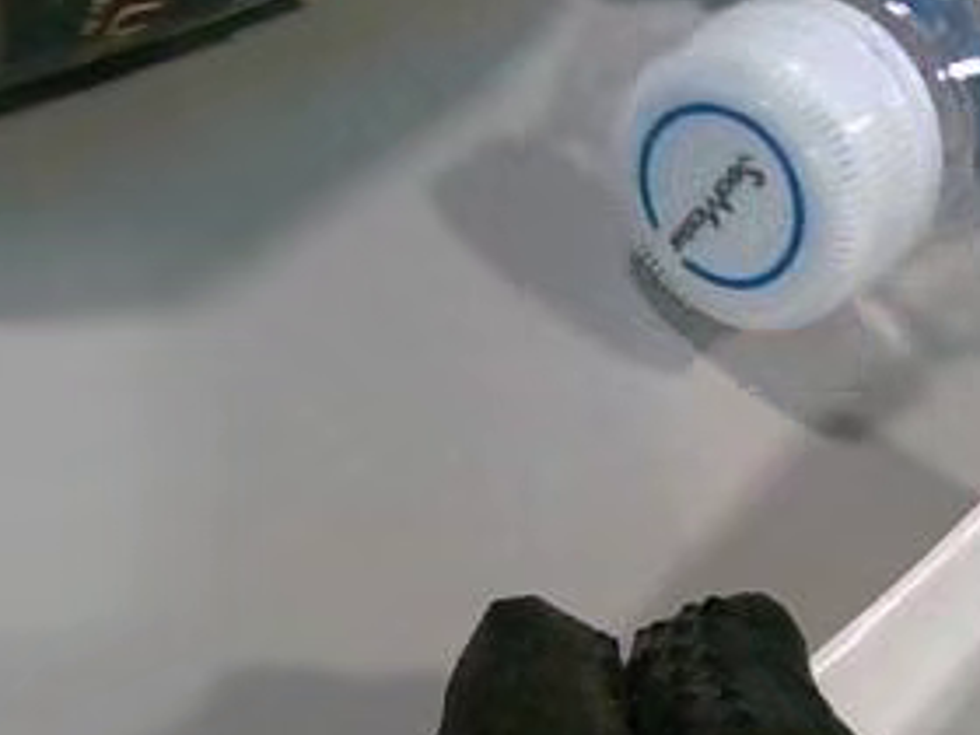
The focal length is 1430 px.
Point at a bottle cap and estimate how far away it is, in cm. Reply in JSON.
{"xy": [778, 138], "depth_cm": 14.7}
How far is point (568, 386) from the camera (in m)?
0.161
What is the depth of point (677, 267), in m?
0.164
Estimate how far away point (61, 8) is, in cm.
13.3
